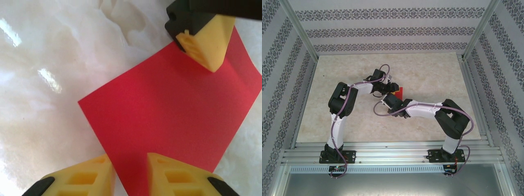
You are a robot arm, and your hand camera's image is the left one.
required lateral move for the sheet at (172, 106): Right
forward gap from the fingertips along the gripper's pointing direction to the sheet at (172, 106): 50 millimeters
